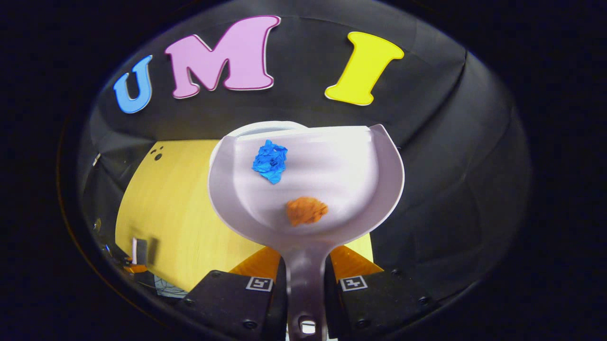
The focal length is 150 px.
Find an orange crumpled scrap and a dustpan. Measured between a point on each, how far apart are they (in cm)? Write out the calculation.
Orange crumpled scrap: at (307, 210), depth ≈ 15.4 cm
Dustpan: at (360, 190), depth ≈ 15.9 cm
Difference across the image ≈ 6.3 cm
Depth difference = 15.9 - 15.4 = 0.5 cm
Distance = √(difference across the image² + depth difference²) = √(6.3² + 0.5²) = 6.3 cm
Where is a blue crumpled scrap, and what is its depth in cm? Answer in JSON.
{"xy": [270, 161], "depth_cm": 17.4}
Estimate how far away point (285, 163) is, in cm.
17.7
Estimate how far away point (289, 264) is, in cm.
9.3
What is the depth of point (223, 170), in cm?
16.3
